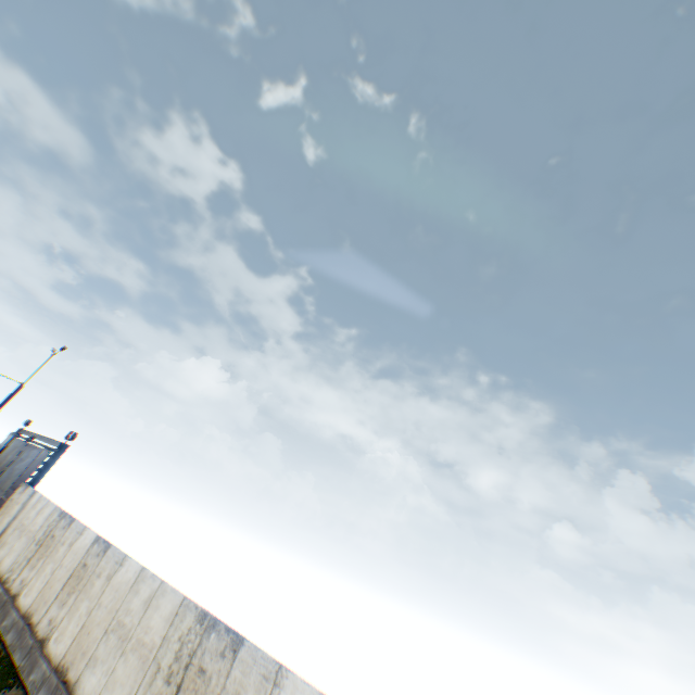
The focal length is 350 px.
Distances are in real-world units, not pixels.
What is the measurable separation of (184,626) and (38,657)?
19.3 ft

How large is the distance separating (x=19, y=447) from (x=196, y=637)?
2491 centimetres

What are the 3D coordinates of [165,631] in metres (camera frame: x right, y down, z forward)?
(-4.60, 7.18, 8.79)

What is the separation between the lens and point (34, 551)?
1430 cm

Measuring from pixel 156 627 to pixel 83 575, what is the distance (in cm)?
493

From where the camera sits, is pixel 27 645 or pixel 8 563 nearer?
pixel 27 645

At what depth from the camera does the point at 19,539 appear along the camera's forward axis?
51.1ft

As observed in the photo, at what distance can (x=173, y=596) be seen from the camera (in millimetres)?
9352

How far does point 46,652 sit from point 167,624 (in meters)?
5.08

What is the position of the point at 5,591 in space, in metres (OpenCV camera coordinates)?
(-13.18, 9.41, 13.41)

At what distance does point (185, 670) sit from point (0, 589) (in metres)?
11.7

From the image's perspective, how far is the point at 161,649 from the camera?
8.52 meters

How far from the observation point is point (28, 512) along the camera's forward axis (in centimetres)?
1678

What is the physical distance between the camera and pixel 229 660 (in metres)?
7.53

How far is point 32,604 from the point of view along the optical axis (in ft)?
39.9

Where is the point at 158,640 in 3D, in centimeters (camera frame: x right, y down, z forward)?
(-476, 736, 873)

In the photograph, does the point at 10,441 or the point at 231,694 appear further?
the point at 10,441

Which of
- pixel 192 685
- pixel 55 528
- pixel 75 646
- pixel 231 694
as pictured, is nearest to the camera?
pixel 231 694

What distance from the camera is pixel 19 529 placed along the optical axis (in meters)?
16.2

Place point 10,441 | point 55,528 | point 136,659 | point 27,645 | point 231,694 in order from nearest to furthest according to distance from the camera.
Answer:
point 231,694
point 136,659
point 27,645
point 55,528
point 10,441

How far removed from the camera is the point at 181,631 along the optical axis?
28.1ft

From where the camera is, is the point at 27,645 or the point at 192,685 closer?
the point at 192,685

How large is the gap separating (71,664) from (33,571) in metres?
5.84
